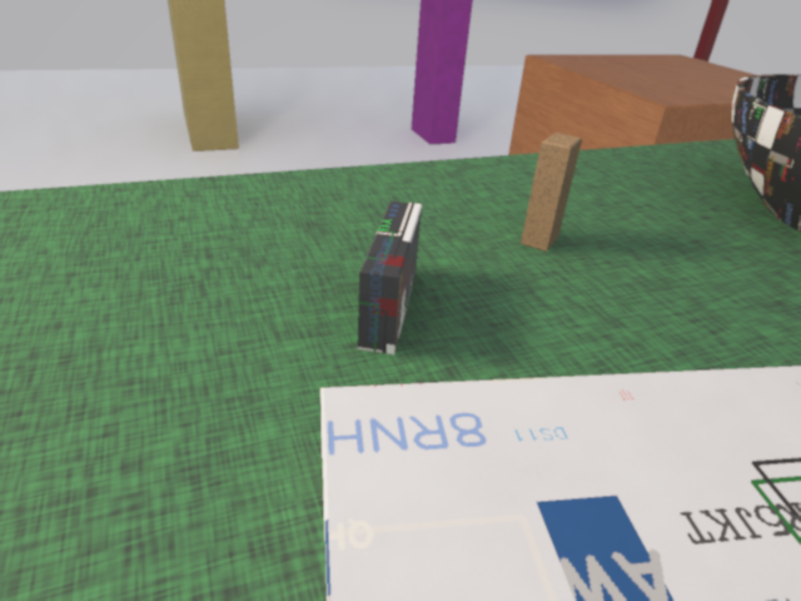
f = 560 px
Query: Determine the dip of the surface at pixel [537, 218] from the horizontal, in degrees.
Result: 90 degrees
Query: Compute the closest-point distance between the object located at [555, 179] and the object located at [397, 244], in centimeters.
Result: 7.4 centimeters
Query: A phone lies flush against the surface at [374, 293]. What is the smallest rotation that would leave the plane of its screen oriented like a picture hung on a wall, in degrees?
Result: 0 degrees
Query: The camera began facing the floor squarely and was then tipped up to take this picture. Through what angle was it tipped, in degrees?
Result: 57 degrees
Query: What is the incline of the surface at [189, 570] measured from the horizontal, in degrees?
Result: 0 degrees
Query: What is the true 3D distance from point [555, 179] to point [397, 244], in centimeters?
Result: 11.4 centimeters
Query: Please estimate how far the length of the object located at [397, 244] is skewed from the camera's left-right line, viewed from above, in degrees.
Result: 81 degrees
